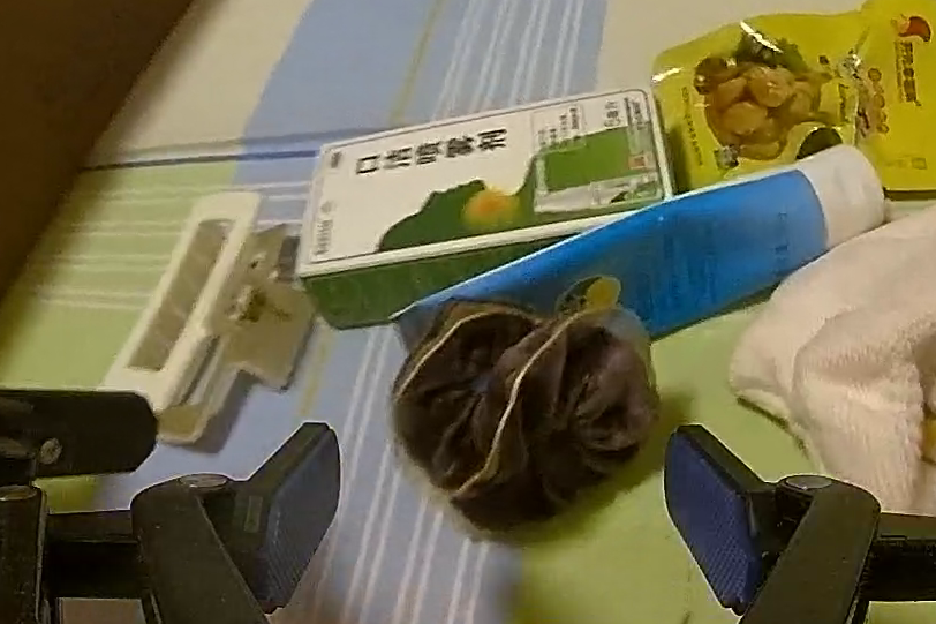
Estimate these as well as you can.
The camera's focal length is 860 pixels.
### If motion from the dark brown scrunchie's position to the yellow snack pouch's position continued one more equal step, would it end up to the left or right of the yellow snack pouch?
Right.

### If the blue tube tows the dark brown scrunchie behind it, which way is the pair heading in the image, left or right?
Right.

